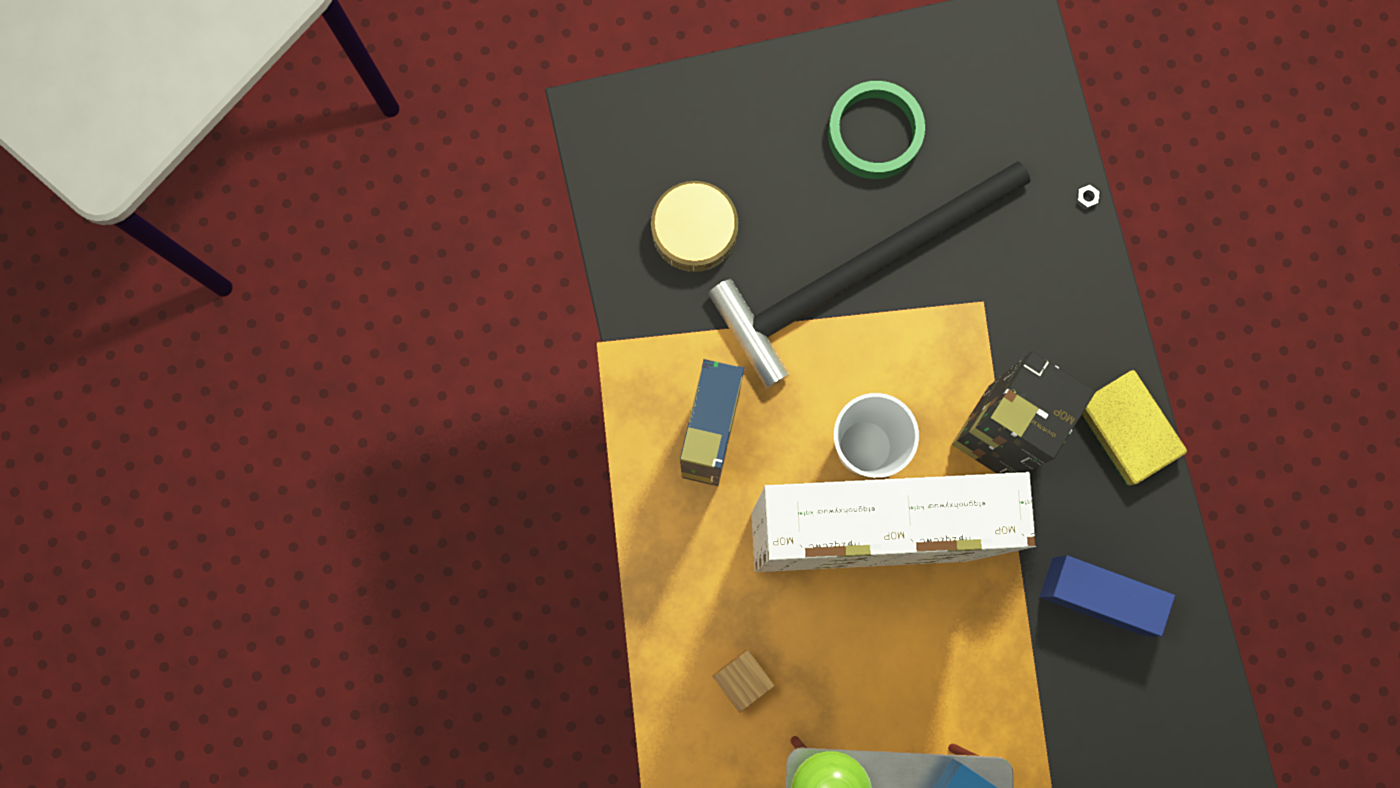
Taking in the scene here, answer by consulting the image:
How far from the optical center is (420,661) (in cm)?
219.8

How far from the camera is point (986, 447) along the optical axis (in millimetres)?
1361

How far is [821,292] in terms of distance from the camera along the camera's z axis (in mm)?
1440

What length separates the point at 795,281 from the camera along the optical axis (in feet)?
4.818

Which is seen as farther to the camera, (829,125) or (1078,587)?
(829,125)

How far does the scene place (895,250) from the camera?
1.447m

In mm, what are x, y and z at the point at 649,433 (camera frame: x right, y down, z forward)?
(-49, 39, 1445)

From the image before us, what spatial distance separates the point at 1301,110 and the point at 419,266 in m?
1.402

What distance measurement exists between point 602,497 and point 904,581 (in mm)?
882

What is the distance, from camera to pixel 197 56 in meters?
1.858

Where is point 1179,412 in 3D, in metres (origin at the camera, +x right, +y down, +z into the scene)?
(0.730, 0.028, 2.256)

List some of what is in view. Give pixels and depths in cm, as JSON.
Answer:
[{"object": "box", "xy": [711, 422], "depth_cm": 127.5}]

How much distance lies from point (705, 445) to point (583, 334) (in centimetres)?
102.7

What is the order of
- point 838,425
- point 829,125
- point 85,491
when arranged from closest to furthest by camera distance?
point 838,425 → point 829,125 → point 85,491

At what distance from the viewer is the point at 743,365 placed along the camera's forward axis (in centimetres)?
145.5

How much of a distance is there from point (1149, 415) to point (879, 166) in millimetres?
355

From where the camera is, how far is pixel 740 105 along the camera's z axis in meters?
1.496
